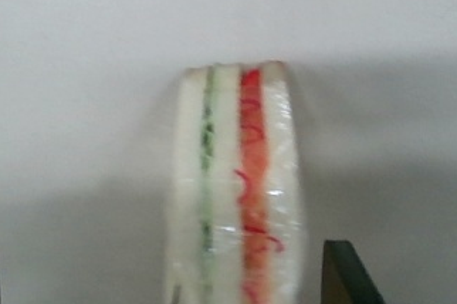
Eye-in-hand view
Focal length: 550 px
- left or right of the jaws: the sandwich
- Right
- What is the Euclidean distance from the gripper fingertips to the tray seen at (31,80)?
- 13.6 cm
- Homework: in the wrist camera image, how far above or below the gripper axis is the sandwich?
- Up: 0.1 cm
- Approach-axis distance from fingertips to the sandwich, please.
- 2.7 cm
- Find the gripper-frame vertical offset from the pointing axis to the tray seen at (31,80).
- Up: 3.0 cm
